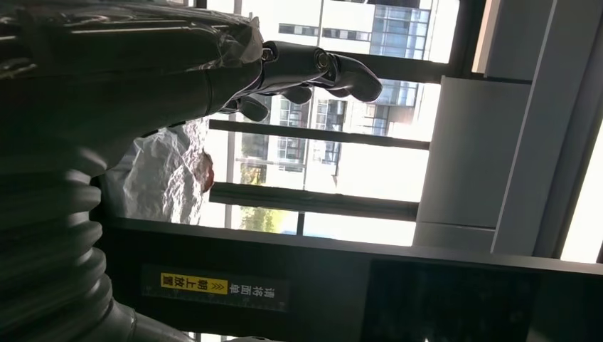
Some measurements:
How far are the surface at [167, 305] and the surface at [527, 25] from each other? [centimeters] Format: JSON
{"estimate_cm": 175.3}
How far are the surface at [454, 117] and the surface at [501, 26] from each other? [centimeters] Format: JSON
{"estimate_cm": 45.2}
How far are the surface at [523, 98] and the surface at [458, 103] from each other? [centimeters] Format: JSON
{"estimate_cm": 29.0}
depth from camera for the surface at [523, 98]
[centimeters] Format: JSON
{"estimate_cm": 141.2}
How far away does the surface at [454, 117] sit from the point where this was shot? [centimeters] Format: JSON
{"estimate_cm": 146.5}
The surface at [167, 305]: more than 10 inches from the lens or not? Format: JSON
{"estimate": true}
